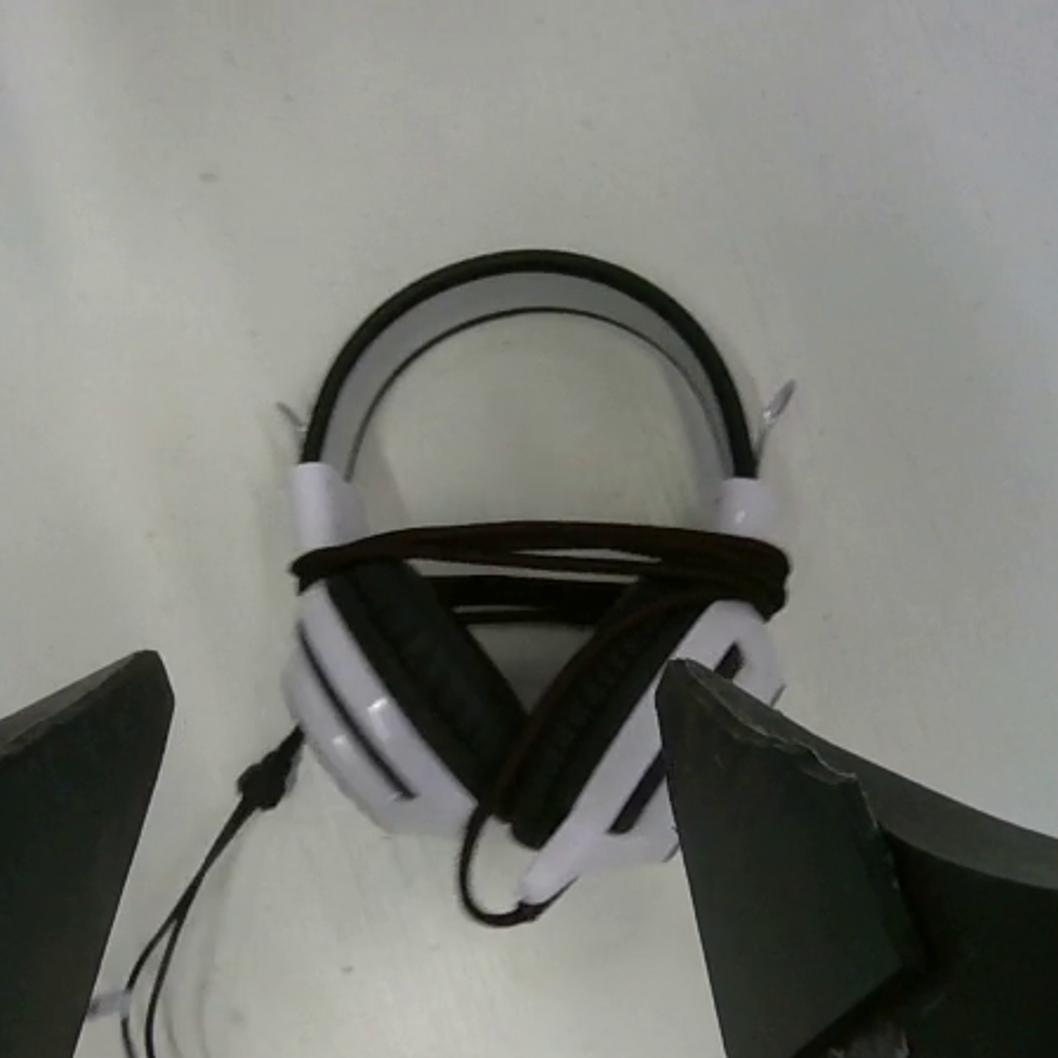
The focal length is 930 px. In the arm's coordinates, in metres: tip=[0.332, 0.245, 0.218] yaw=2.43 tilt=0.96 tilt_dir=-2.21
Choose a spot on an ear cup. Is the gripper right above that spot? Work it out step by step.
Ear cup: pixel (453, 693)
Going straight down, the gripper lands at: (466, 666)
Gap right in the picture ≈ -0.004 m
Gap up in the picture ≈ -0.007 m
Picture right, in the arm's axes = (cos(yaw), sin(yaw)) = (cos(2.43), sin(2.43)) = (-0.757, 0.653)
Picture up, in the arm's axes = (-sin(yaw), cos(yaw)) = (-0.653, -0.757)
Move = gap right × picture right + gap up × picture up = -0.004 × (-0.757, 0.653) + (-0.007) × (-0.653, -0.757) = (0.008, 0.003) m
Target = tip + move = (0.332, 0.245) + (0.008, 0.003) = (0.340, 0.248) m
Length of the move = √(0.008² + 0.003²) = 0.009 m
Lined up (within 0.02 m)? 0.009 < 0.02, so yes
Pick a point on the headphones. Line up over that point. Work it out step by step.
Headphones: pixel (411, 717)
Going straight down, the gripper lands at: (466, 666)
Gap right in the picture ≈ -0.015 m
Gap up in the picture ≈ -0.014 m
Picture right, in the arm's axes = (cos(yaw), sin(yaw)) = (cos(2.43), sin(2.43)) = (-0.757, 0.653)
Picture up, in the arm's axes = (-sin(yaw), cos(yaw)) = (-0.653, -0.757)
Move = gap right × picture right + gap up × picture up = -0.015 × (-0.757, 0.653) + (-0.014) × (-0.653, -0.757) = (0.020, 0.001) m
Target = tip + move = (0.332, 0.245) + (0.020, 0.001) = (0.352, 0.246) m
Length of the move = √(0.020² + 0.001²) = 0.02002 m
Lined up already (within 0.02 m)? 0.02002 ≥ 0.02, so no
